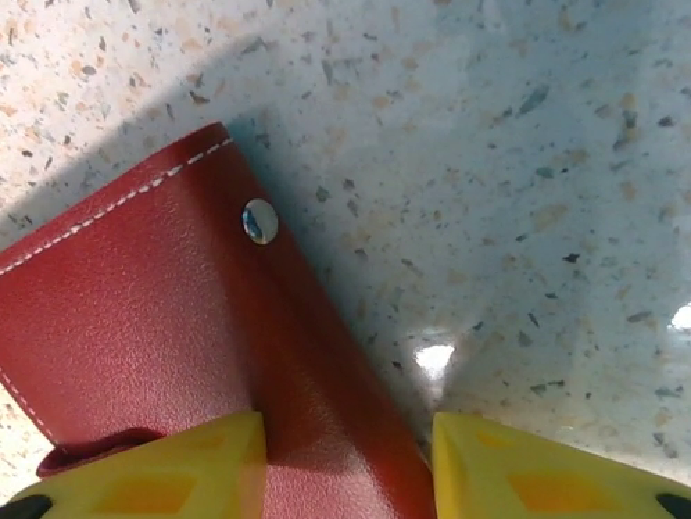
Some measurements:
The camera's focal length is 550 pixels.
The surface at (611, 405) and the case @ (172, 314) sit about 7.3 cm from each other.
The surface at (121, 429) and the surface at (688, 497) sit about 9.4 cm from each other.
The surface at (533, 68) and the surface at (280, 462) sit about 7.7 cm from each other.
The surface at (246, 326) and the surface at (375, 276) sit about 2.3 cm from each other.
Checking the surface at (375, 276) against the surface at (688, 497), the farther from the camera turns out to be the surface at (375, 276).
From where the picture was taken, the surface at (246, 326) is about 8.8 cm away.
